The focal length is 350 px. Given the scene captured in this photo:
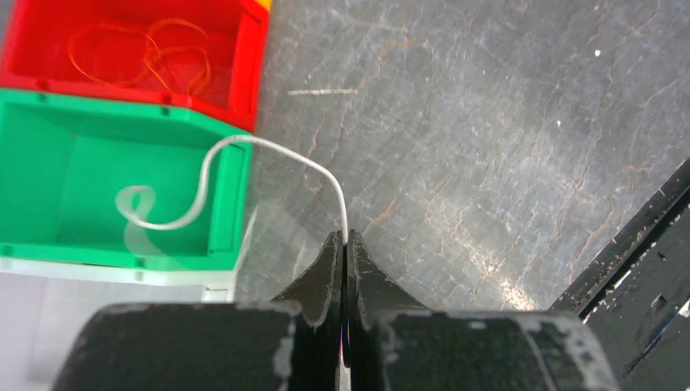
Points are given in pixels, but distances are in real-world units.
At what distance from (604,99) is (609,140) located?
0.151ft

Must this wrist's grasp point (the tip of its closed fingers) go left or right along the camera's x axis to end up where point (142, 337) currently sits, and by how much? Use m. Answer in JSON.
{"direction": "left", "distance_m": 0.017}

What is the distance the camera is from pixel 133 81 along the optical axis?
0.339 meters

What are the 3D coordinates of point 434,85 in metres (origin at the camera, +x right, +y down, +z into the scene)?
(0.089, -0.116, 0.367)

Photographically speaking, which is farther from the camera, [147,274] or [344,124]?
[344,124]

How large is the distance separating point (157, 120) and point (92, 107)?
0.047 meters

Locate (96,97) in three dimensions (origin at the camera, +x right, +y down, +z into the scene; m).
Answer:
(-0.191, -0.074, 0.261)

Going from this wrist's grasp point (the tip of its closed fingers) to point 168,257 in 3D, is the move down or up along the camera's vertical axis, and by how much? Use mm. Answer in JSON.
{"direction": "down", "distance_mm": 25}

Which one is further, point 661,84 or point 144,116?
point 661,84

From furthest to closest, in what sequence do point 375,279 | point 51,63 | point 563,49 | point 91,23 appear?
point 563,49 > point 91,23 > point 51,63 > point 375,279

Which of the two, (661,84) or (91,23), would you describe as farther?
(661,84)

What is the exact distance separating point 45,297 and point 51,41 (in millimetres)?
220

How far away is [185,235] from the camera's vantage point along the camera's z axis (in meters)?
0.324

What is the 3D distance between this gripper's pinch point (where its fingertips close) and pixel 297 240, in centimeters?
19.3

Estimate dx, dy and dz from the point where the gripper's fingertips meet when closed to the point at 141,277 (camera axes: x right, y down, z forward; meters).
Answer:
(-0.145, 0.038, 0.097)

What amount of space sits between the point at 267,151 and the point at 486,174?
22.2 cm

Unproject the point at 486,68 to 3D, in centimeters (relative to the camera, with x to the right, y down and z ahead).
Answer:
(14.6, -13.7, 37.4)

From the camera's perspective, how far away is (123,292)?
31.4 centimetres

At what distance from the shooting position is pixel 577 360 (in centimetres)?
3.0

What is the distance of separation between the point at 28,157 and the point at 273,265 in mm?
216

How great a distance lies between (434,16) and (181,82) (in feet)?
0.898

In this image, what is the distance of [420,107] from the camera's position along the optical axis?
362mm

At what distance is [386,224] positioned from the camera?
34.4 centimetres

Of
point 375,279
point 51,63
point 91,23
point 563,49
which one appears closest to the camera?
point 375,279

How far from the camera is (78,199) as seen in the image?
0.322 m

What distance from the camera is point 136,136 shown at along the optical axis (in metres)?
0.312

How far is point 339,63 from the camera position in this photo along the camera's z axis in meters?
0.362
